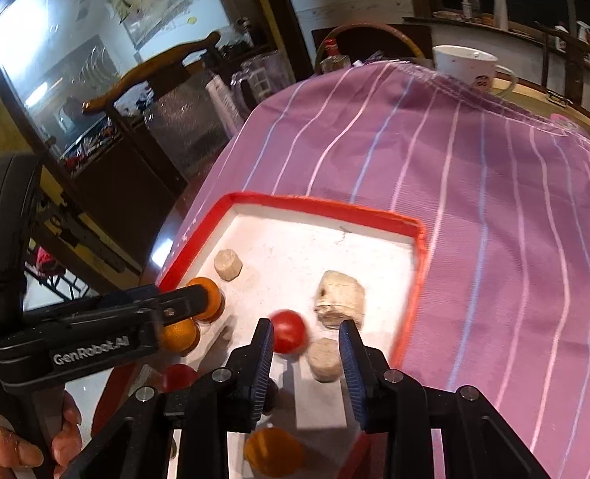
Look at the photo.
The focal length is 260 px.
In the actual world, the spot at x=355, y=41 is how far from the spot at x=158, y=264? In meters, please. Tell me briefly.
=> roughly 1.677 meters
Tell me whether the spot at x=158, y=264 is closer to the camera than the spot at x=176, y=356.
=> no
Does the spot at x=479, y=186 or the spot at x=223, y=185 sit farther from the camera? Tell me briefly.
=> The spot at x=223, y=185.
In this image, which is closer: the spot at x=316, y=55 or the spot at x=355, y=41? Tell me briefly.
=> The spot at x=355, y=41 is closer to the camera.
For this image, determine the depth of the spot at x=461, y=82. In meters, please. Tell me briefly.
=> Depth: 0.260 meters.
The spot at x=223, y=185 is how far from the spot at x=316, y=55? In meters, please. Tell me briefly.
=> They're about 1.734 meters apart.
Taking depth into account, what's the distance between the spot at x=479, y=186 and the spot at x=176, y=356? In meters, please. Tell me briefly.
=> roughly 0.330 meters
